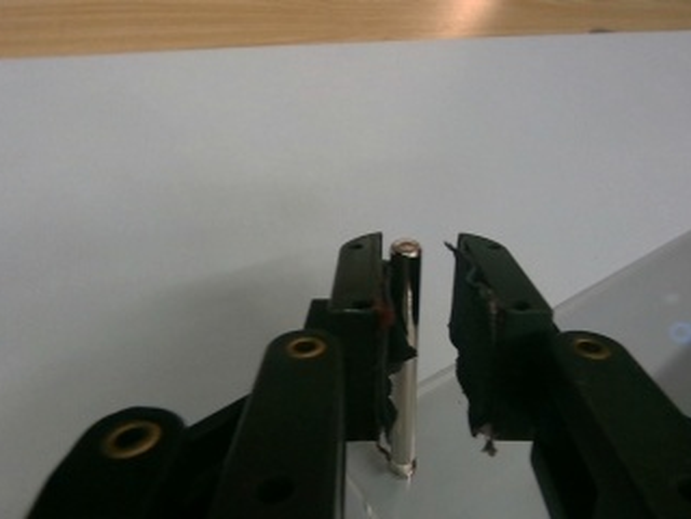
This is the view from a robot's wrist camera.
the spot at pixel (x=255, y=357) camera range: 14 centimetres
estimated 3D distance, the spot at pixel (x=435, y=416) to the spot at pixel (x=33, y=225): 13 centimetres
the spot at pixel (x=16, y=429) vs the spot at pixel (x=33, y=225) nearer: the spot at pixel (x=16, y=429)
viewer distance to the spot at pixel (x=601, y=305): 18 centimetres
depth to the spot at pixel (x=435, y=416): 14 centimetres
depth of the spot at pixel (x=281, y=135): 18 centimetres
